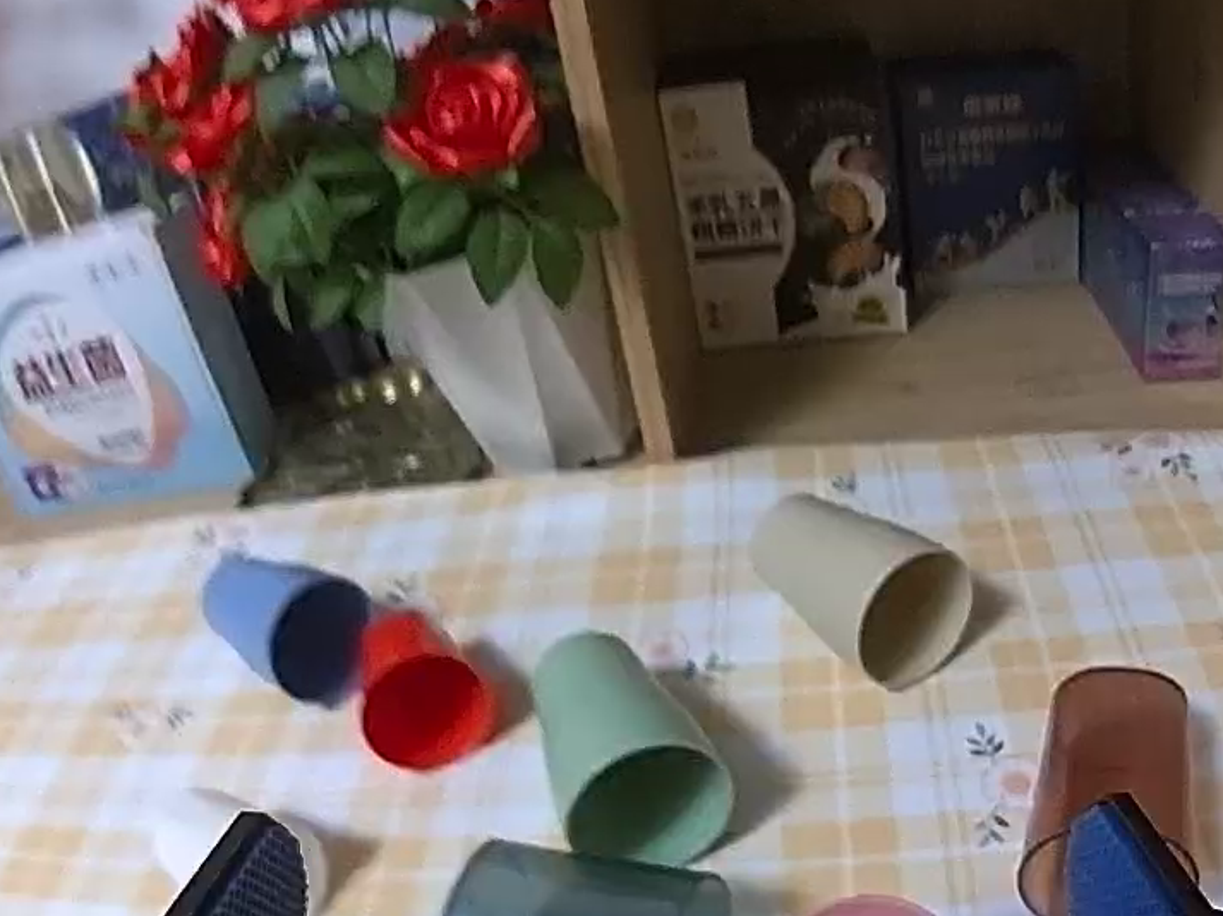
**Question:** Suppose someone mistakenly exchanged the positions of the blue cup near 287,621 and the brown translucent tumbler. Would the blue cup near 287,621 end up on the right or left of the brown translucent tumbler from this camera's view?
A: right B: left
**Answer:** A

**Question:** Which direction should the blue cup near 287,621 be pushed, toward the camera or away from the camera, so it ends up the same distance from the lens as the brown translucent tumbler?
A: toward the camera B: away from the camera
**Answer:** A

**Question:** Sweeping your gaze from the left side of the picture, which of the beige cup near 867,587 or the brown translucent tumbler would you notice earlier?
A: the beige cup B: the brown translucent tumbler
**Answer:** A

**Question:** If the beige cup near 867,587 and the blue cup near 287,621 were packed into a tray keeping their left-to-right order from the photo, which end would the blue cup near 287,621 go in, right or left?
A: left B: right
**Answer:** A

